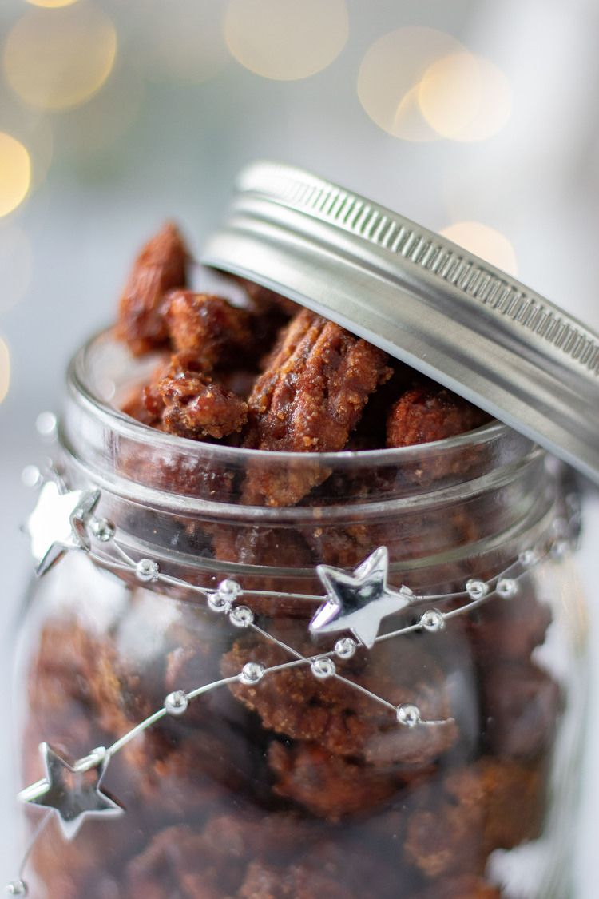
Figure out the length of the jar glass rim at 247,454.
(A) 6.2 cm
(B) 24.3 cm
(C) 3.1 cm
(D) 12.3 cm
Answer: (A)
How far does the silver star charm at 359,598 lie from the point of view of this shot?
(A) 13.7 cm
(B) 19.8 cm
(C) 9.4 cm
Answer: (B)
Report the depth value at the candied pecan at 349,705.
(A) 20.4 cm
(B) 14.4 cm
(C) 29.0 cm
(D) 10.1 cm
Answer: (A)
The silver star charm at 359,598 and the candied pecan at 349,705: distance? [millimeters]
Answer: 17 mm
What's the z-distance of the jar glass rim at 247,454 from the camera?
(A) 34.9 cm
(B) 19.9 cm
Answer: (B)
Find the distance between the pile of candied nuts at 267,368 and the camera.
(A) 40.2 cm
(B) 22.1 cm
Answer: (B)
